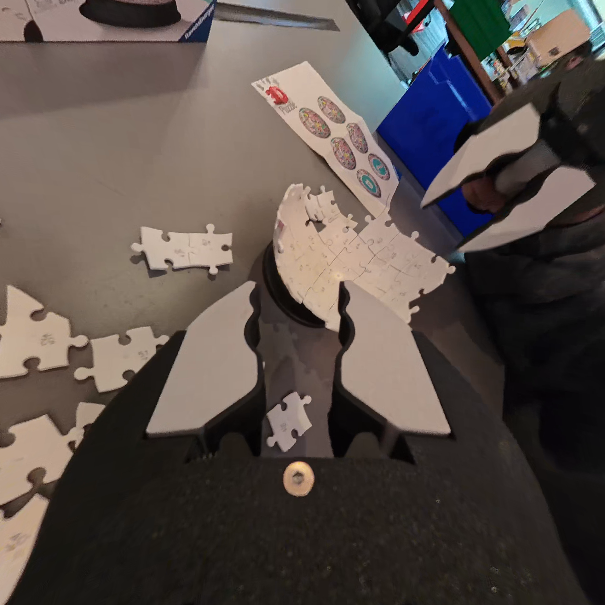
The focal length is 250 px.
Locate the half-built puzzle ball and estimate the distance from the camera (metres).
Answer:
[347, 262], 0.225 metres

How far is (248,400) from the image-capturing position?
68mm

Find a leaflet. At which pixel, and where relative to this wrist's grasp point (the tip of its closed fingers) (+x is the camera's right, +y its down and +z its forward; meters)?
(337,137), offset (0.046, -0.201, 0.182)

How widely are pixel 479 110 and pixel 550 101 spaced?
0.416 meters

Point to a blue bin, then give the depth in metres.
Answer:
[432,137], 0.378 metres

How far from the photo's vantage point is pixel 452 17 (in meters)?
1.156

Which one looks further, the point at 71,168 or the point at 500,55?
the point at 500,55

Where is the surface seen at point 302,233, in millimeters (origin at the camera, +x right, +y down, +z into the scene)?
(0, -56, 207)

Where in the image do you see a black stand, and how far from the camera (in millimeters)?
(281, 304), 197 millimeters

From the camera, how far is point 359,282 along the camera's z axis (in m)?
0.219

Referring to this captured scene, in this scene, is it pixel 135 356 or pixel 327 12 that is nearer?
pixel 135 356

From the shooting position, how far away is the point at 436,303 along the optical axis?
335mm

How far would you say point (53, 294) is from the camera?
128 millimetres

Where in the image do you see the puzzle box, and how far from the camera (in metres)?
(98, 19), 0.176 metres

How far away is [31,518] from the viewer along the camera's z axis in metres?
0.100

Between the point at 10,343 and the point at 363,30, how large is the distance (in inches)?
30.06

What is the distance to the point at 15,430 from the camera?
10.5 cm

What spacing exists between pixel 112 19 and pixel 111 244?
0.173 m

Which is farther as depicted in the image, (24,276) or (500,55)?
(500,55)

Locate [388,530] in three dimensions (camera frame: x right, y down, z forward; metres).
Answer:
(0.014, 0.038, 0.043)

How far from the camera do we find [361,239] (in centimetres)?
22.8

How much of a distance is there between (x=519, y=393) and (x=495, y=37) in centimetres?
161.5
